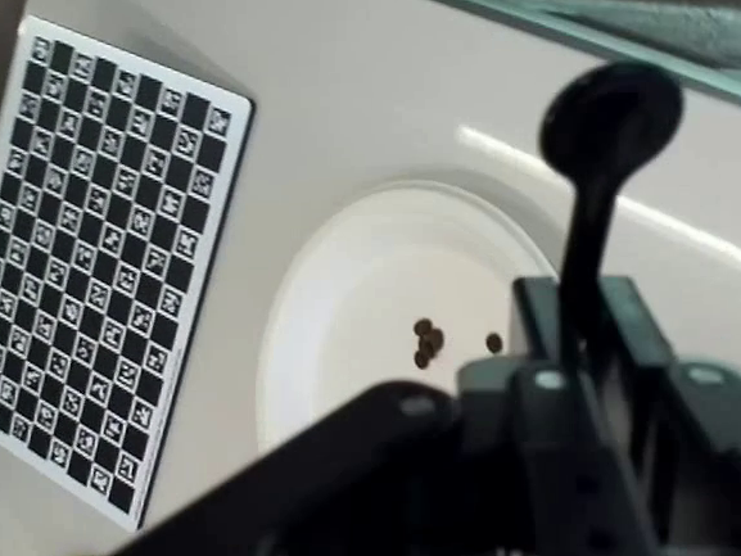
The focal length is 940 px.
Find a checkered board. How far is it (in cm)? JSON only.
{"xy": [120, 132], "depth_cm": 62.5}
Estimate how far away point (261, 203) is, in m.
0.56
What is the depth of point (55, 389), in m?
0.66
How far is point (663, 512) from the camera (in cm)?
12.9
